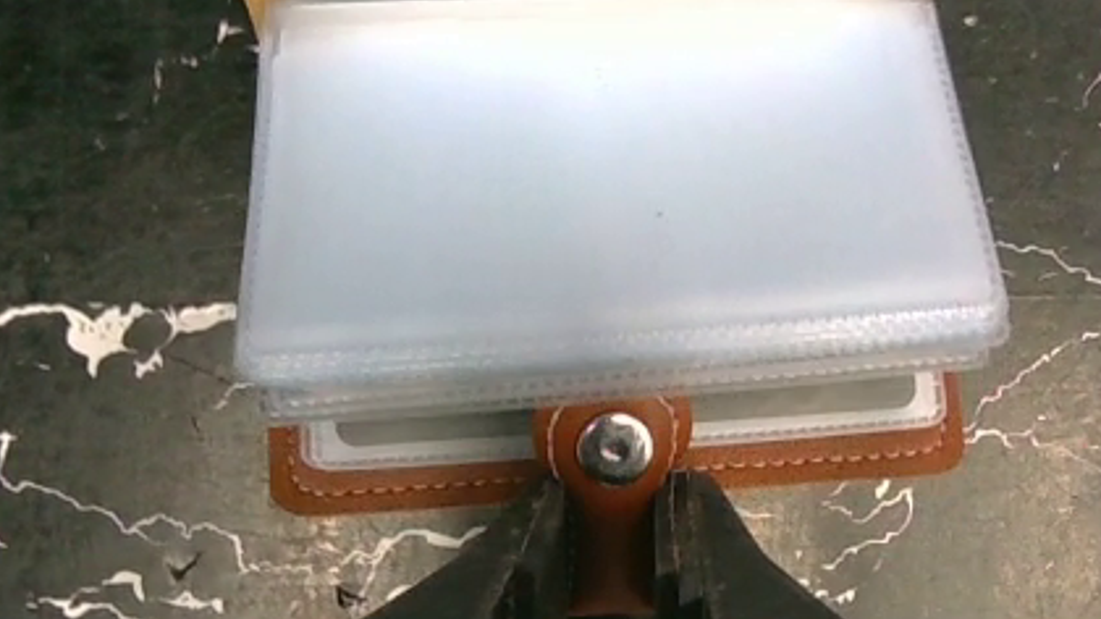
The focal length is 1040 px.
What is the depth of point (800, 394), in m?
0.145
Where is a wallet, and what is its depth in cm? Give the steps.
Pixel: (612, 135)
Endpoints: (258, 123), (958, 113)
Span in pixels = √((958 - 258)² + (123 - 113)²) = 700 px
Real span ≈ 9.2 cm
Distance = focal length × real span / span in pixels = 1040 × 9.2 / 700 = 13.7 cm
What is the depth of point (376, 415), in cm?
13.0
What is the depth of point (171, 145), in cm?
15.8
